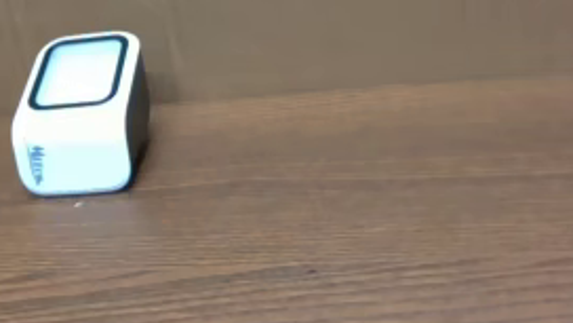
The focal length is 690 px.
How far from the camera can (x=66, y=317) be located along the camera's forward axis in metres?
0.389

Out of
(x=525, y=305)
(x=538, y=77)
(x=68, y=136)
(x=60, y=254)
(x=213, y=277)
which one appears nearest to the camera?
(x=525, y=305)

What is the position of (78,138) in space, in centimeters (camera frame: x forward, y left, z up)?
(48.6, 15.1, 1.7)

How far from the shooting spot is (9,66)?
2.109 feet

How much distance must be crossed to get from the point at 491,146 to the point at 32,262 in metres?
0.332

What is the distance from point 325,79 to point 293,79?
29 mm

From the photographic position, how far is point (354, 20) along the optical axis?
0.599 m

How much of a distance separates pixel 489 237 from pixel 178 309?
0.188 meters

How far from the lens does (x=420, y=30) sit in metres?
0.601

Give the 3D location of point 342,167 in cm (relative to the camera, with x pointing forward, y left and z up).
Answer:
(50.5, -3.9, -0.4)

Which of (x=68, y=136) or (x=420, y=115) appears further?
(x=420, y=115)

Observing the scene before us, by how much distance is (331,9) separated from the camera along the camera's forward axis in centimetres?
59.7

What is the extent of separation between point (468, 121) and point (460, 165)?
2.69 inches

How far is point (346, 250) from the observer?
1.381ft

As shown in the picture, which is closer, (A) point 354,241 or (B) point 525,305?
(B) point 525,305

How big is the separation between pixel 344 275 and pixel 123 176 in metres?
0.193

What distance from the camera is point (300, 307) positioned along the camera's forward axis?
37.9 cm

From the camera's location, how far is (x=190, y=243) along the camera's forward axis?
0.441 meters

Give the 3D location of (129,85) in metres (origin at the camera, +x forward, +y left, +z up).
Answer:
(0.509, 0.120, 0.058)

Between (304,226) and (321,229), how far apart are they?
1.1cm

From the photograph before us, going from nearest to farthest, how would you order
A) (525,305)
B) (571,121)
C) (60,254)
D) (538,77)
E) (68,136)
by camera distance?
(525,305) < (60,254) < (68,136) < (571,121) < (538,77)

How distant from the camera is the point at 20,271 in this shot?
433 millimetres
